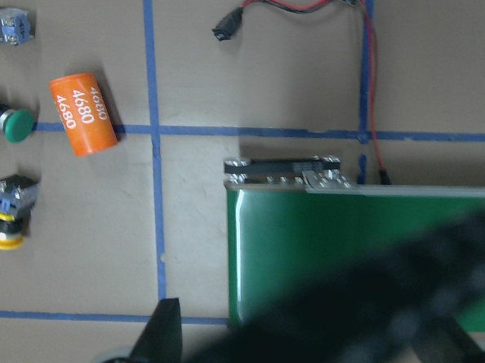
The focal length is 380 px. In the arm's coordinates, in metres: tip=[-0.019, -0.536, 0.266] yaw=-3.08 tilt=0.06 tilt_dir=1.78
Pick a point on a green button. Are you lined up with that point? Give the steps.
Green button: pixel (19, 124)
Spot straight below the gripper: (275, 188)
Gap right in the picture ≈ -0.272 m
Gap up in the picture ≈ 0.067 m
Picture right, in the arm's axes = (cos(yaw), sin(yaw)) = (cos(-3.08), sin(-3.08)) = (-0.998, -0.062)
Picture up, in the arm's axes = (-sin(yaw), cos(yaw)) = (0.062, -0.998)
Move = gap right × picture right + gap up × picture up = -0.272 × (-0.998, -0.062) + 0.067 × (0.062, -0.998) = (0.276, -0.050) m
Goal = tip + move = (-0.019, -0.536) + (0.276, -0.050) = (0.257, -0.586) m
Distance to move = √(0.276² + (-0.050)²) = 0.280 m
Lined up (within 0.02 m)? 0.280 ≥ 0.02, so no
